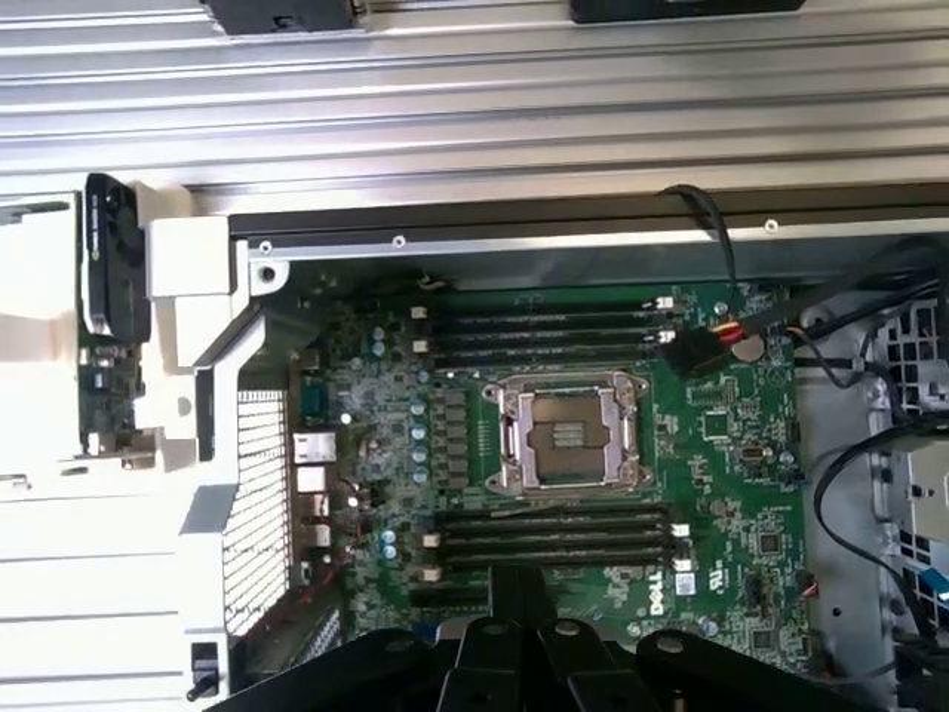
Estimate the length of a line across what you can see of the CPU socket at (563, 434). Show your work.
Physical span ≈ 8.2 cm
Opposite edges: (502, 438), (635, 431)
Span in pixels = √((635 - 502)² + (438 - 431)²) = 133 px
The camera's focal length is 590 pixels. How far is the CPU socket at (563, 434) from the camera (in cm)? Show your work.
Distance from the camera = focal length × physical span / span in pixels = 590 × 8.2 / 133 = 36.4 cm
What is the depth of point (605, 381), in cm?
36.2
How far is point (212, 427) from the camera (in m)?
0.23
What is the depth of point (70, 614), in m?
0.38
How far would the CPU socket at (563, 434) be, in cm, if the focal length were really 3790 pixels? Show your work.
Distance from the camera = focal length × physical span / span in pixels = 3790 × 8.2 / 133 = 233.7 cm
